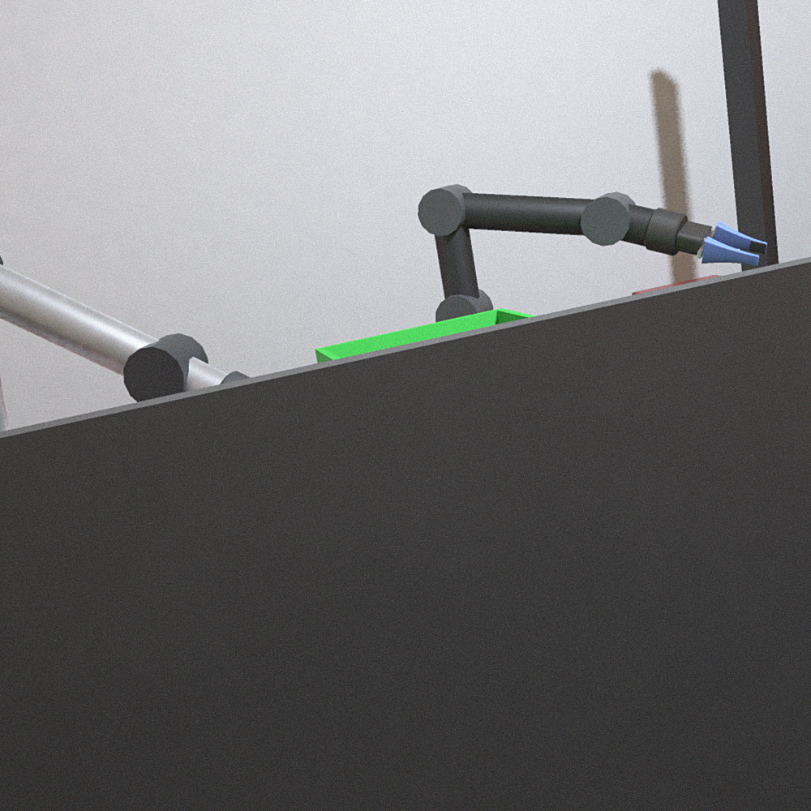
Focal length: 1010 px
Of pixel (447, 292) and pixel (704, 648), the more remote from the camera is pixel (447, 292).
The estimated depth of pixel (695, 336) from the camera is 0.706 m.
The distance between the lens and pixel (21, 315) is 1.095 m.
Between pixel (373, 102) and pixel (182, 371), the more distant from the lens is pixel (373, 102).
In this image, the depth of pixel (548, 221) is roughly 1.613 m.
As the crow flies, pixel (447, 292) to pixel (704, 648) is 1.017 m.
